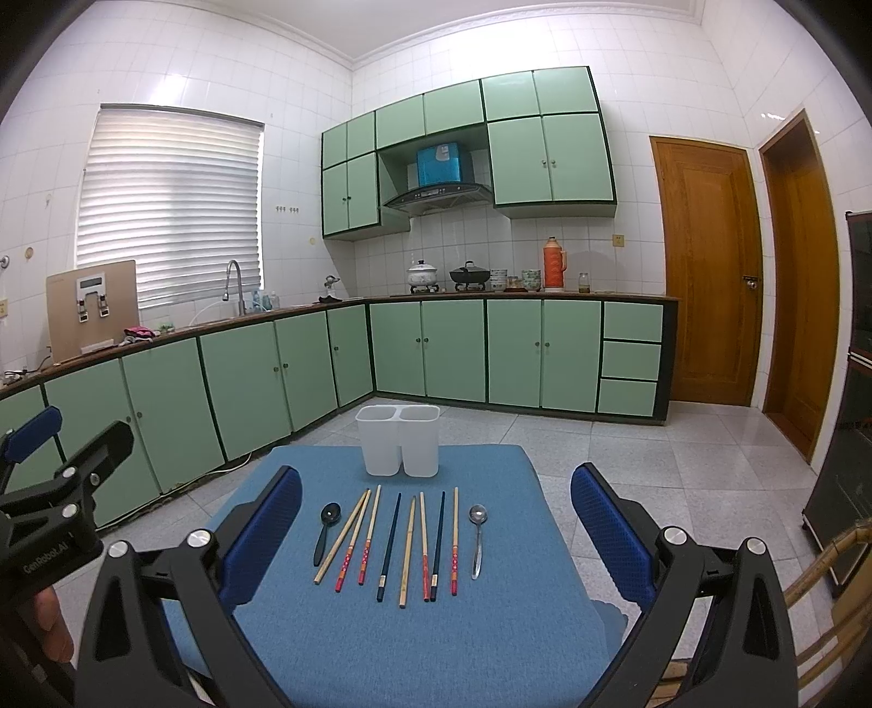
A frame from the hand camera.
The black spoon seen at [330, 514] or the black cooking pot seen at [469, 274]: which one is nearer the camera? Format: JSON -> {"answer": "black spoon"}
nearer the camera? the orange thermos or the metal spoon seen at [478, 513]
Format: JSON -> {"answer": "metal spoon"}
